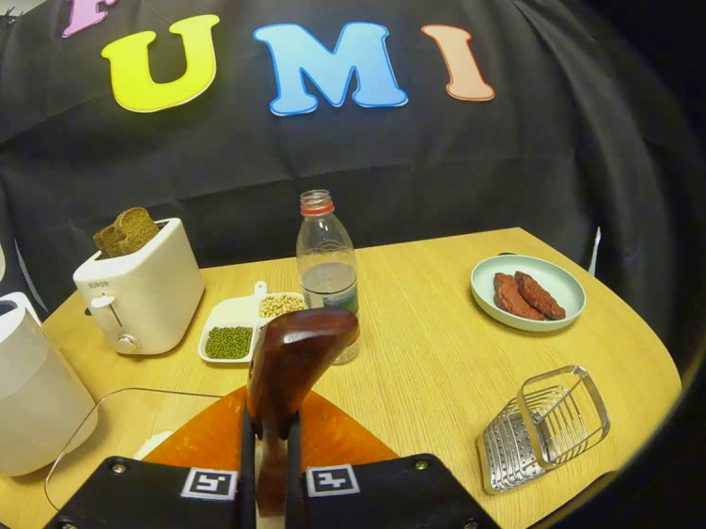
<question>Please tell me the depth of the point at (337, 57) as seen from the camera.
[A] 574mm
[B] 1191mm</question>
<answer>[A] 574mm</answer>
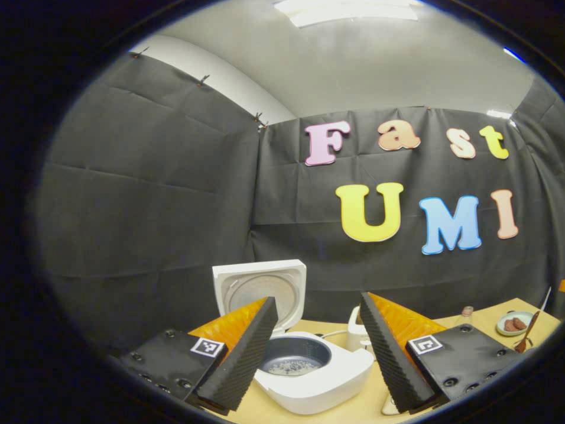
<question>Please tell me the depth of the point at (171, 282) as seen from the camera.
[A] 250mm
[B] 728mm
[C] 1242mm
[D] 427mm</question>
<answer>[B] 728mm</answer>
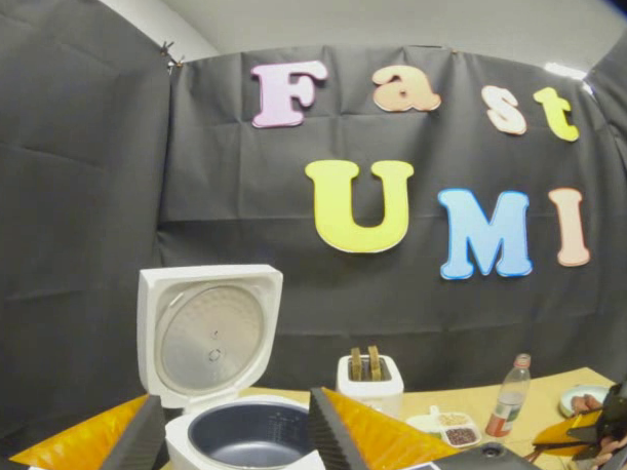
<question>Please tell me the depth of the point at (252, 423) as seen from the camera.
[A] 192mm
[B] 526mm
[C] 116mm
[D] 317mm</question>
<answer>[B] 526mm</answer>
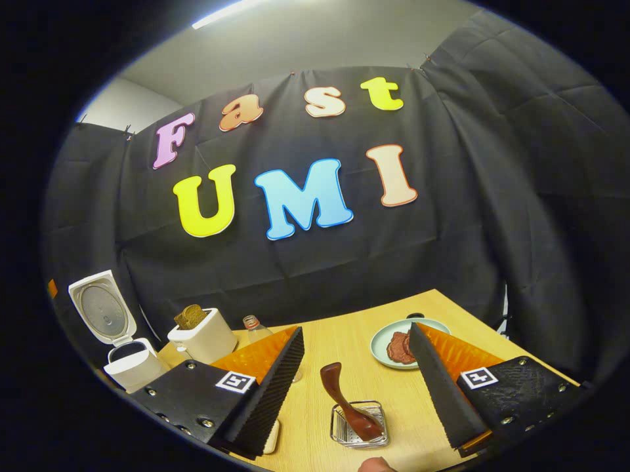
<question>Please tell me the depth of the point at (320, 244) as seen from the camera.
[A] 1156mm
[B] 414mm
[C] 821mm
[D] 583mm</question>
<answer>[C] 821mm</answer>
